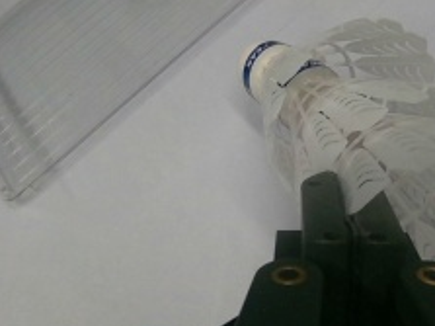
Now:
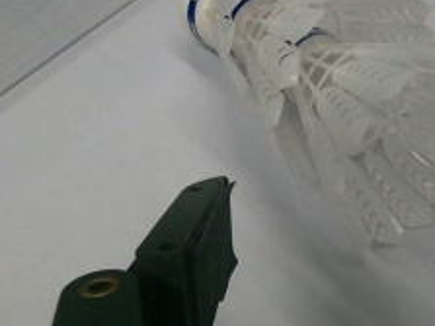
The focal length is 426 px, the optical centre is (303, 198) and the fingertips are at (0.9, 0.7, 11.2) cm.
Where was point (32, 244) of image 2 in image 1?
[104, 293]
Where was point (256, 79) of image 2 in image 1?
[297, 155]
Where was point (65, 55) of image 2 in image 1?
[136, 99]
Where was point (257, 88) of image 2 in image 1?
[296, 163]
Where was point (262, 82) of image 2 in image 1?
[302, 161]
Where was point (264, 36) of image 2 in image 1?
[315, 112]
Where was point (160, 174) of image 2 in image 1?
[213, 233]
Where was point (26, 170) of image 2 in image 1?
[101, 218]
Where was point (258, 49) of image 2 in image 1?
[306, 124]
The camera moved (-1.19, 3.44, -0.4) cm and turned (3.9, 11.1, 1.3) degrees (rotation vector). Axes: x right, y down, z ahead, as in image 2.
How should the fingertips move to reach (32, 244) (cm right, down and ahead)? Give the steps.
Same point in image 1: (104, 293)
Lens distortion: small
Corrected for the turn = (104, 293) rotated by (-3.9, -11.1, -1.3) degrees = (-11, 344)
Parallax in y = 344 - 244 = 100 px
Pixels from centre = 344 - 198 = 146 px
Depth = (focal length × move down - pixels from centre × move ahead) / parallax = (426 × 3.44 - 146 × (-0.4)) / 100 = (1465.44 - (-58.4)) / 100 = 1523.84 / 100 = 15.2 cm
Right of the camera ≈ -9.8 cm
Down from the camera ≈ 1.7 cm
Offset = (right, down, depth) - fingertips = (-9.8, 1.7, 15.2) - (0.9, 0.7, 11.2) = (-10.7, 1.0, 4.0) cm
Would closing now pinch that exact spot? no
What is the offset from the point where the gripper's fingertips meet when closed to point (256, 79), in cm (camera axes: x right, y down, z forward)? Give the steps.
Same point in image 1: (297, 155)
Lens distortion: small
Corrected for the turn = (297, 155) rotated by (-3.9, -11.1, -1.3) degrees = (213, 185)
Parallax in y = 185 - 79 = 106 px
Pixels from centre = 185 - 198 = -13 px
Depth = (focal length × move down - pixels from centre × move ahead) / parallax = (426 × 3.44 - (-13) × (-0.4)) / 106 = (1465.44 - 5.2) / 106 = 1460.24 / 106 = 13.8 cm
Right of the camera = (x - centre x) × depth / focal length = (256 - 303) × 13.8 / 426 = -1.5 cm
Down from the camera = (y - centre y) × depth / focal length = (79 - 198) × 13.8 / 426 = -3.9 cm
Offset = (right, down, depth) - fingertips = (-1.5, -3.9, 13.8) - (0.9, 0.7, 11.2) = (-2.4, -4.6, 2.6) cm
Would closing now pinch that exact spot? no
